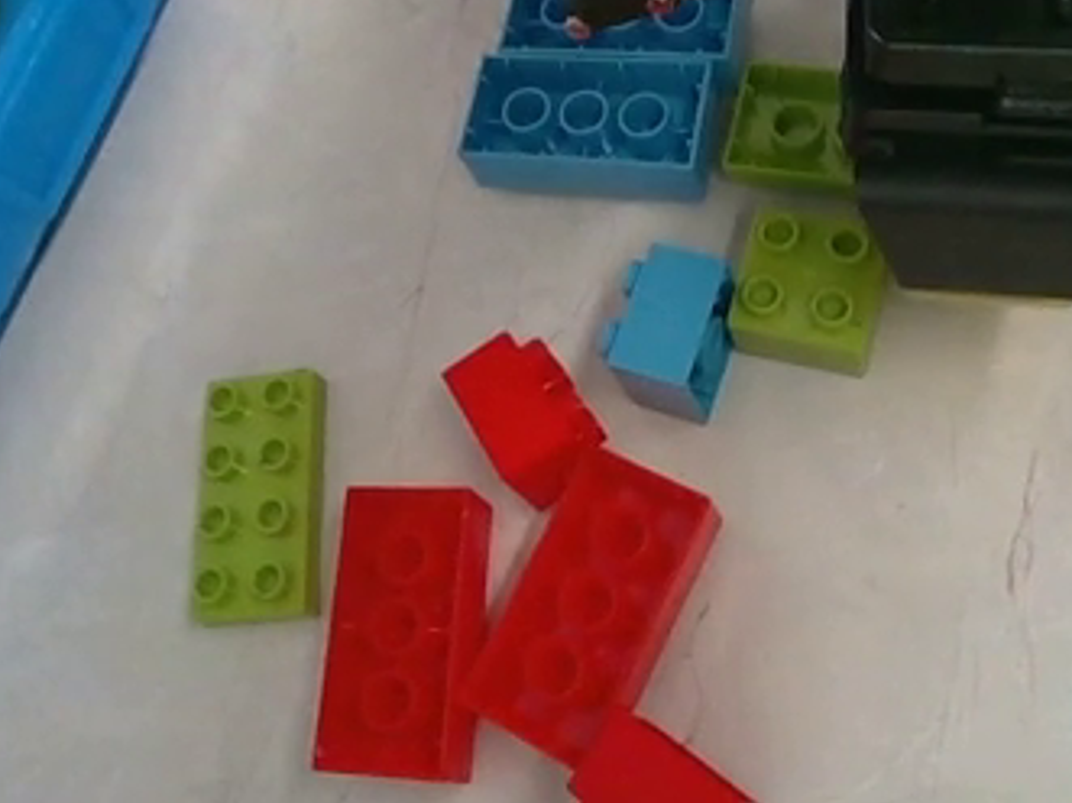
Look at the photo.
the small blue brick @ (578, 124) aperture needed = 1.4 inches
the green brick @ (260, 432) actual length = 2.5 inches
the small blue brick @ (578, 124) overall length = 2.6 inches
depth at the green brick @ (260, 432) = 13.2 inches
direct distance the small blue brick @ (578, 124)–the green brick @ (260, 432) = 4.6 inches
